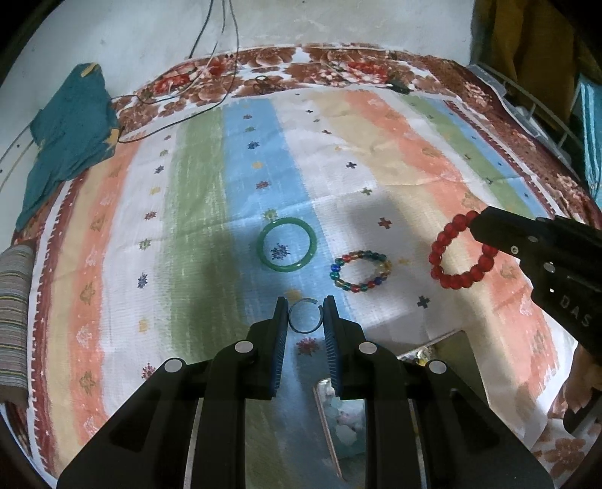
Which is nearer to the camera, would you say: pixel (134, 283) or the striped cloth at (395, 187)?
Pixel (134, 283)
depth of pixel (250, 116)
(in cm)
44.8 cm
I want to know how far pixel (343, 185) is from the camera. (in cm)
33.1 cm
how far away is pixel (494, 224) from the camera in this shot
(in cm)
10.8 cm
Quick one: depth of pixel (465, 258), in cm?
27.2 cm
From the camera, how far is pixel (113, 292), in cm?
23.4 cm
Depth of pixel (336, 289) from the viewer, in cm?
25.5 cm
